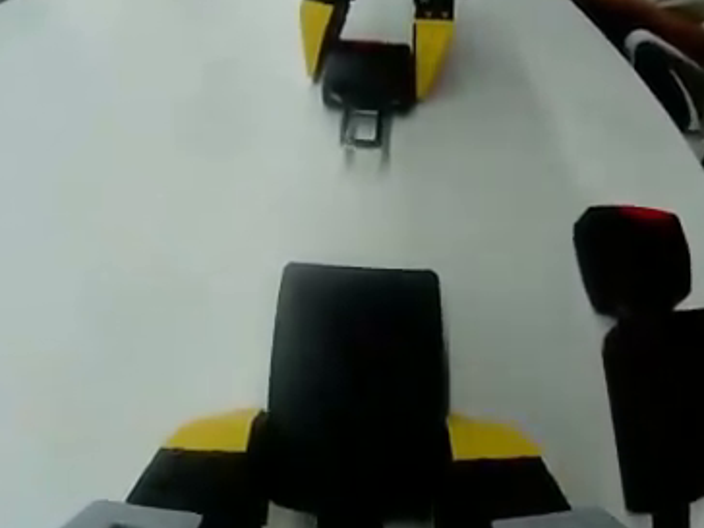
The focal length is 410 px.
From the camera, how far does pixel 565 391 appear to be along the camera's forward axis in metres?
0.138

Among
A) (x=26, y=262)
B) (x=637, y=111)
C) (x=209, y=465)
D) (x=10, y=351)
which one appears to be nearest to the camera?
(x=209, y=465)

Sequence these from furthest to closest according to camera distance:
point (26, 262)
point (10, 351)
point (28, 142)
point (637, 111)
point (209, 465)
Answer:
point (637, 111)
point (28, 142)
point (26, 262)
point (10, 351)
point (209, 465)

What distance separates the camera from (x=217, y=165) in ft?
0.642

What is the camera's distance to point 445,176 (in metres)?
0.195

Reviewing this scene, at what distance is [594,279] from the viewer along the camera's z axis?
0.501 feet

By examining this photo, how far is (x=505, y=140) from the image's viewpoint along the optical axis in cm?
21.2

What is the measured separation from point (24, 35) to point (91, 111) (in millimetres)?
302

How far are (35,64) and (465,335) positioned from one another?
1.398ft

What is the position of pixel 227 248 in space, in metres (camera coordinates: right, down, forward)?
(-0.053, -0.006, 0.170)

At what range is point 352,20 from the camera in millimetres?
290

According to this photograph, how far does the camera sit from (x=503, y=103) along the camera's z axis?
9.11 inches

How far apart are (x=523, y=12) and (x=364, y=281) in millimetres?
362

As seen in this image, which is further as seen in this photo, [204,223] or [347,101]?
[347,101]

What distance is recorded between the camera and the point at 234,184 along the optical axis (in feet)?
0.619

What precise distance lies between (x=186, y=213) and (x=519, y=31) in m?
0.311

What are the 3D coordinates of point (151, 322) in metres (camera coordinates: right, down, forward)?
(-0.080, 0.025, 0.150)

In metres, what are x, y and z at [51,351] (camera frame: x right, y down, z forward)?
(-0.127, 0.041, 0.138)

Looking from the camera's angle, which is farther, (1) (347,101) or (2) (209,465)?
(1) (347,101)

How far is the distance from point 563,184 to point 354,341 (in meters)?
0.151

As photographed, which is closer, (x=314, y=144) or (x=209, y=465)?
(x=209, y=465)

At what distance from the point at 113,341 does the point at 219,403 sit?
0.053 m

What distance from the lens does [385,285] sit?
0.124 m
